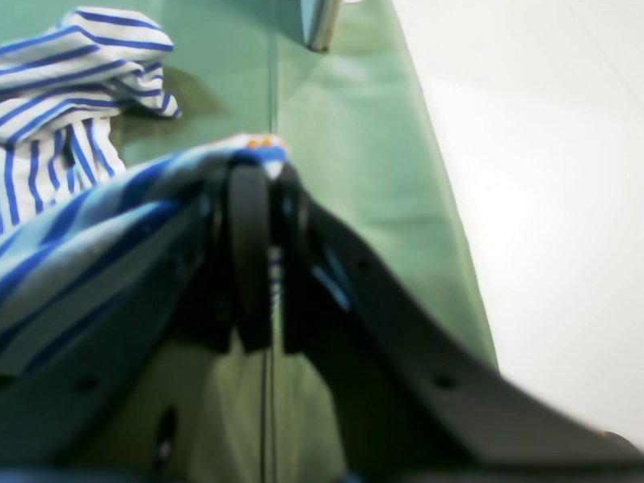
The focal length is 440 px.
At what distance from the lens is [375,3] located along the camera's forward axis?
21.53 inches

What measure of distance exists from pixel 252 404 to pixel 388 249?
15.6cm

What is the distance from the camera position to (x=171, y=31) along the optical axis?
44.1 cm

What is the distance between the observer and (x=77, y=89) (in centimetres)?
34.8

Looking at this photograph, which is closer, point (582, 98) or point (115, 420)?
point (115, 420)

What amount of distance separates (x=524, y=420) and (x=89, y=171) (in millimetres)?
345

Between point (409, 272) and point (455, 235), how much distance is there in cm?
5.5

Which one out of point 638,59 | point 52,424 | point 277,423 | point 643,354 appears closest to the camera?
point 52,424

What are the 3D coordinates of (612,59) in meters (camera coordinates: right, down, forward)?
(0.360, -0.229, 0.592)

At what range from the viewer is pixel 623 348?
362 millimetres

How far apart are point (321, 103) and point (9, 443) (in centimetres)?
41.6

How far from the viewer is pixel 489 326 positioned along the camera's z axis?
342 millimetres

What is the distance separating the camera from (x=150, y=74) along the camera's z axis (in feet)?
1.24

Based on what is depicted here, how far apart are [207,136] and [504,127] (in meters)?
0.30

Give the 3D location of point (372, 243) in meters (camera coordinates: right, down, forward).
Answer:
(0.038, 0.001, 0.357)

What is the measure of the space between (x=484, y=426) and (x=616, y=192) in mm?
483

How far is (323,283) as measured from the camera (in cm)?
8.3

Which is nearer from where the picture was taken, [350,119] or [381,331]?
[381,331]

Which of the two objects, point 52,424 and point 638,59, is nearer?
point 52,424

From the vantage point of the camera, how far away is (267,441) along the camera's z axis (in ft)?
0.88

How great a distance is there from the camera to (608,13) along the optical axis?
657 mm

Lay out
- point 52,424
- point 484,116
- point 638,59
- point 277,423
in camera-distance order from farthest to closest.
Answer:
point 638,59 → point 484,116 → point 277,423 → point 52,424

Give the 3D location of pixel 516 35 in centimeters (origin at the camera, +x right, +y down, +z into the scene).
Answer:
(24.0, -25.9, 57.8)
